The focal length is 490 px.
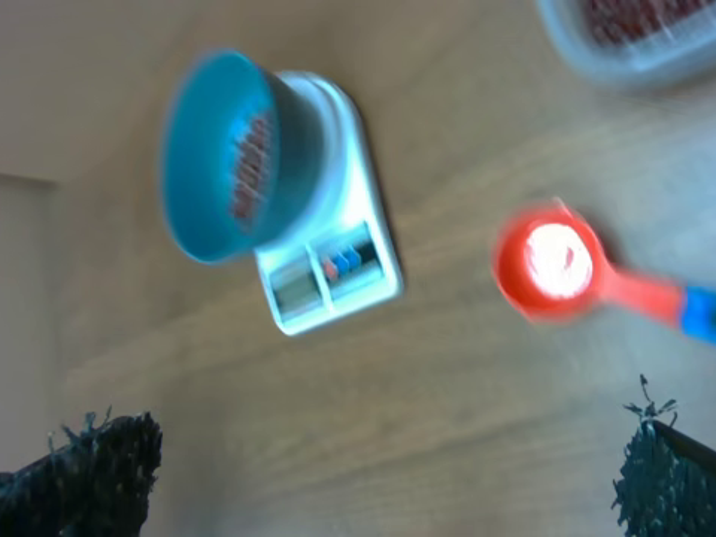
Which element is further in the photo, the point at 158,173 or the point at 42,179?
the point at 42,179

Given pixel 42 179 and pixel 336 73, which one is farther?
pixel 42 179

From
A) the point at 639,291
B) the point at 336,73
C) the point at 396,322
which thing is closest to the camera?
the point at 639,291

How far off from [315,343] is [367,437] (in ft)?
0.329

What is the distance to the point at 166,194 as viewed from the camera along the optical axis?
0.447 metres

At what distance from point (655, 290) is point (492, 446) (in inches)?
6.14

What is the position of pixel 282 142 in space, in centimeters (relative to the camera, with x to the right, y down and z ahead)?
(-5.2, -8.8, 34.3)

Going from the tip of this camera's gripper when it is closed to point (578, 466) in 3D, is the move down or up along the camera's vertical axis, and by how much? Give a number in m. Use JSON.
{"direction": "down", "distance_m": 0.088}

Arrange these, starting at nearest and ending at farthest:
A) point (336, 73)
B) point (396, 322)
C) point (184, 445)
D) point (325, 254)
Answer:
point (396, 322) < point (325, 254) < point (336, 73) < point (184, 445)

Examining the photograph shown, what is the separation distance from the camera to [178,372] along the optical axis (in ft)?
2.112

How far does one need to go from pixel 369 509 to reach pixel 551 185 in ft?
0.986

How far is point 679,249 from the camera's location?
0.826ft

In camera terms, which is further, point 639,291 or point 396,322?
point 396,322

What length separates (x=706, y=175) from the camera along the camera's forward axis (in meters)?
0.243

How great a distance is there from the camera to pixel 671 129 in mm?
255

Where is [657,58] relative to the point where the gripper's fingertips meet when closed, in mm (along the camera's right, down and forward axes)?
(122, -126, 104)

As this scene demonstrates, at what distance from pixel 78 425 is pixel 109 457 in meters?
0.965

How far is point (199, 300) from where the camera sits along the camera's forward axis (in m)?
0.612

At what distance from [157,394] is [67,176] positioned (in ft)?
1.754

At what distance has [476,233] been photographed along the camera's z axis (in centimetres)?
34.3

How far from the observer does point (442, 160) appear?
364mm

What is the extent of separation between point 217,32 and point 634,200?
1.750 feet

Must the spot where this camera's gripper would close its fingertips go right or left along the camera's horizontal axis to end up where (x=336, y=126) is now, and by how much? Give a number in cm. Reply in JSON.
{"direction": "left", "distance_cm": 2.5}

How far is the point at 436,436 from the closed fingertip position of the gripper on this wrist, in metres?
0.288

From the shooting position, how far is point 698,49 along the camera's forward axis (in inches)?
7.48

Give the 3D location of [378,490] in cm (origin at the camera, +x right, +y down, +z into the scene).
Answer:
(1.7, 18.4, 40.1)

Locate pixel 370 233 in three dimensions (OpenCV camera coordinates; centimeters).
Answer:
(1.1, -2.8, 38.6)
